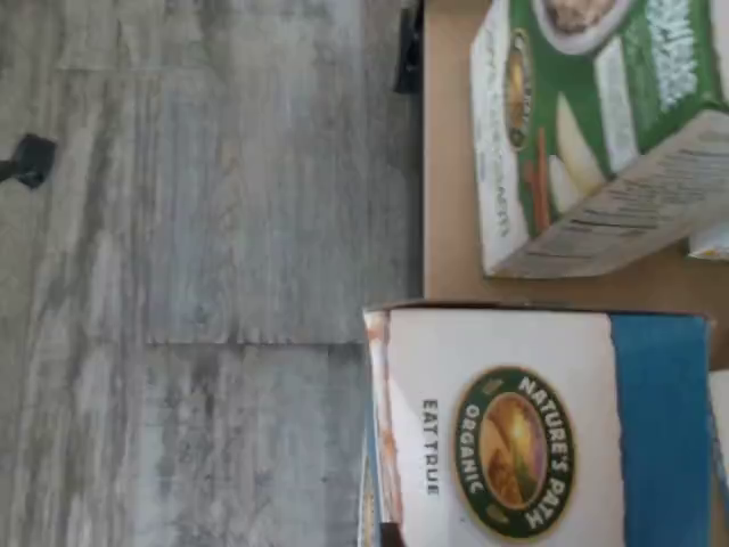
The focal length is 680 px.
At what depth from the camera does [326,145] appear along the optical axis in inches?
17.67

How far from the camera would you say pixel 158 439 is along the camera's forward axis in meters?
0.404

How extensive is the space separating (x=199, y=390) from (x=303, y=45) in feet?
0.774

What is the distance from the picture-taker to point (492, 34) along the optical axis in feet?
1.067

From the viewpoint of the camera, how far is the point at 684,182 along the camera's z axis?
208 millimetres

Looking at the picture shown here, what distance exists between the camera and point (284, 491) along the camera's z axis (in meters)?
0.403

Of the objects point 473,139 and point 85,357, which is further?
point 85,357

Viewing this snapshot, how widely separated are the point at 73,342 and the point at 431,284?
0.219m

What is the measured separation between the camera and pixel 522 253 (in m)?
0.300

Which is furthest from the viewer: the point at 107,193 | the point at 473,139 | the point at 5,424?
the point at 107,193

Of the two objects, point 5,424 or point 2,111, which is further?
point 2,111

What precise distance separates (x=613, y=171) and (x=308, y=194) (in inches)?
10.25

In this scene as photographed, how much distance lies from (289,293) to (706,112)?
29.7 cm

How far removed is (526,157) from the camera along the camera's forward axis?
0.909ft

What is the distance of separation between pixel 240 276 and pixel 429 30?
18.3cm

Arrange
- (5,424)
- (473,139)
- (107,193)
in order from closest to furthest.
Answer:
(473,139) → (5,424) → (107,193)

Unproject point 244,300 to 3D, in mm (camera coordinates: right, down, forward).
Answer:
(-80, 9, 424)

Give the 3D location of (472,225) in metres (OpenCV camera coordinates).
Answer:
(0.052, -0.032, 0.363)

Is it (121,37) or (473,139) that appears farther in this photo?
(121,37)

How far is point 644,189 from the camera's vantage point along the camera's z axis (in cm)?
21.5

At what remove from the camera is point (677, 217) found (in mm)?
244

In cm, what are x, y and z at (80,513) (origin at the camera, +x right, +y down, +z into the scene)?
(-16.7, 12.9, 39.3)

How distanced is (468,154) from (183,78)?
8.03 inches
